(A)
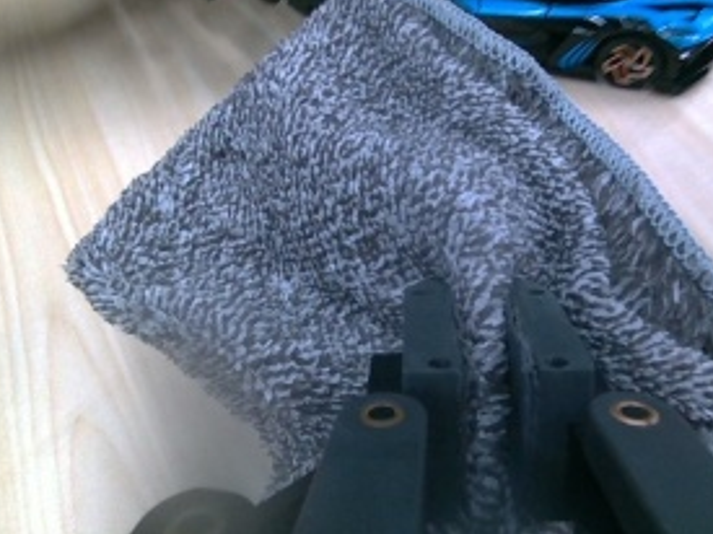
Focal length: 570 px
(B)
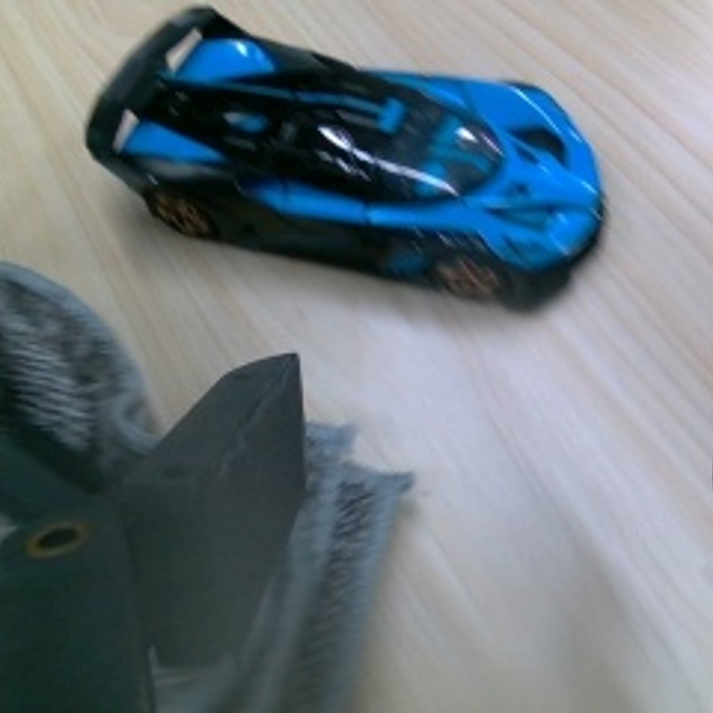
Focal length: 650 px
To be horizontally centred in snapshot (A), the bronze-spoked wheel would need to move left.
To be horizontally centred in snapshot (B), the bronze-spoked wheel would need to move right.
